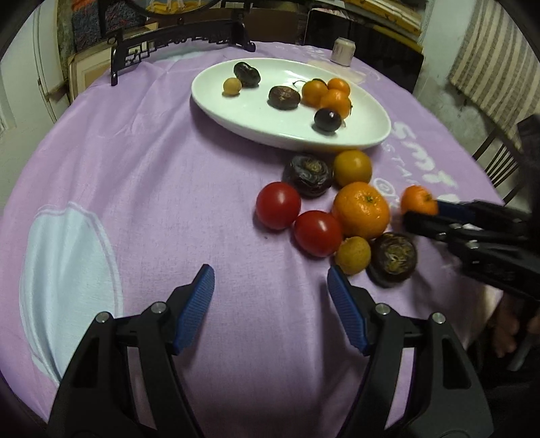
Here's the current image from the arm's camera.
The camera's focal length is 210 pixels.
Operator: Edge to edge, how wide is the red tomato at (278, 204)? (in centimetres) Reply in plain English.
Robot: In reality, the red tomato at (278, 204) is 2.8 cm wide.
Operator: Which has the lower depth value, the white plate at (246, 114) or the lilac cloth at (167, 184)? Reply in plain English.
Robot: Of the white plate at (246, 114) and the lilac cloth at (167, 184), the one in front from the camera's view is the lilac cloth.
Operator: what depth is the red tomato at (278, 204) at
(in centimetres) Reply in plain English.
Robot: Relative to the camera, the red tomato at (278, 204) sits at a depth of 12.9 cm.
